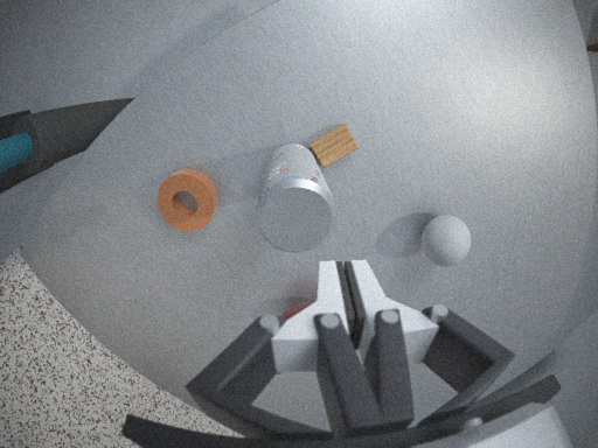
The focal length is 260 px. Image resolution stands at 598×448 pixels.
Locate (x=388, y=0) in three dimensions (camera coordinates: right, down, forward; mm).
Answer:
(96, -240, 198)

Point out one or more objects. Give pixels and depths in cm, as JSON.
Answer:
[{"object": "can", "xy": [294, 202], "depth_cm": 15.9}, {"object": "ball", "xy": [446, 240], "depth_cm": 27.1}, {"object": "block", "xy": [333, 145], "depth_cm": 25.9}]

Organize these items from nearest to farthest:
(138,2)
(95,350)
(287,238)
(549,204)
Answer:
(287,238) < (549,204) < (95,350) < (138,2)

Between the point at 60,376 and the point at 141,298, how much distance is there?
0.917 ft

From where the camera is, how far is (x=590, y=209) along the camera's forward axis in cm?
33.4

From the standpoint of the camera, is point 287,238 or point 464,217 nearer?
point 287,238

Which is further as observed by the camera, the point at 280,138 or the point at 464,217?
the point at 464,217

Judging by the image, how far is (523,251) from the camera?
36.5 centimetres

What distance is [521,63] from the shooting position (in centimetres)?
21.9

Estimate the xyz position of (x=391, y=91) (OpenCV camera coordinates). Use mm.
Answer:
(101, -144, 248)

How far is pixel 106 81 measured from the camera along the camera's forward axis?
80.6 centimetres

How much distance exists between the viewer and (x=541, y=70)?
0.717 ft

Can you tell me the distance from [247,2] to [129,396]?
4.205 ft

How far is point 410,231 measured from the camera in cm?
32.9

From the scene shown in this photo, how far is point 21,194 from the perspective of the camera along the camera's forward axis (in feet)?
3.222

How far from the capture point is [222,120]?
0.256m

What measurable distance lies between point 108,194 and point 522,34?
61.1 centimetres

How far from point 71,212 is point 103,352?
0.349 meters
